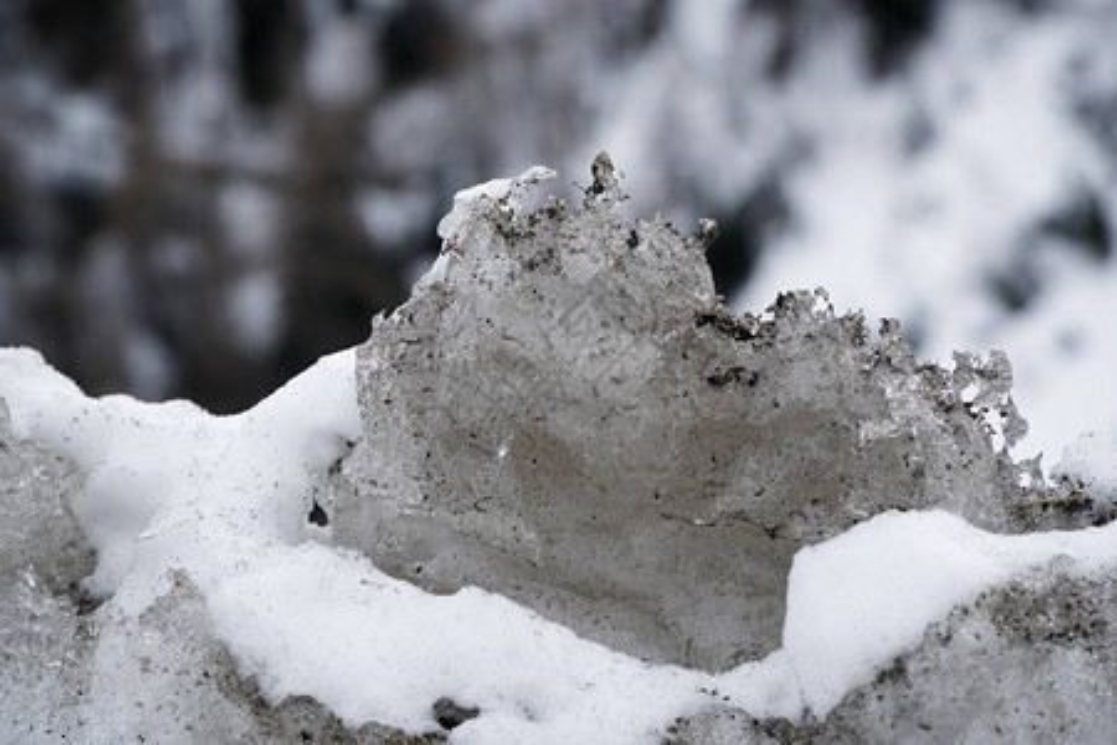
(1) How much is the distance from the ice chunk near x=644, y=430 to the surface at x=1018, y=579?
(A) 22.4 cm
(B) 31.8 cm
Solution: A
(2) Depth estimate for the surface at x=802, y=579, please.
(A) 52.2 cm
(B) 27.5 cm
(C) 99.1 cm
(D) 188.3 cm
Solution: C
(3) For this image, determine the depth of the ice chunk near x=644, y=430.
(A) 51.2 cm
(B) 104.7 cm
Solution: B
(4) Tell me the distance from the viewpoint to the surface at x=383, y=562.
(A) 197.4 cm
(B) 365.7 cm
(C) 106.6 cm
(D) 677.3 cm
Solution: C
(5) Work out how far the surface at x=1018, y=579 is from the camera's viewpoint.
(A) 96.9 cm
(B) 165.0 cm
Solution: A
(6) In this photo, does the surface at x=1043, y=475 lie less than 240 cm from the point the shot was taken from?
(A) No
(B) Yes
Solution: B
